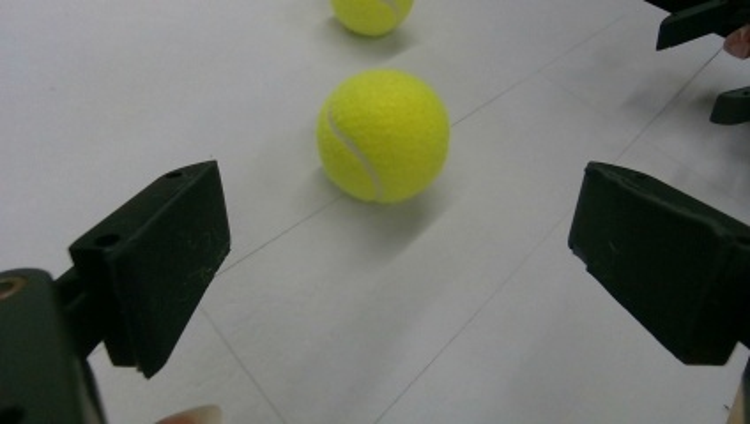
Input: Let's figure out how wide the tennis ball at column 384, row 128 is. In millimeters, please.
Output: about 61 millimeters
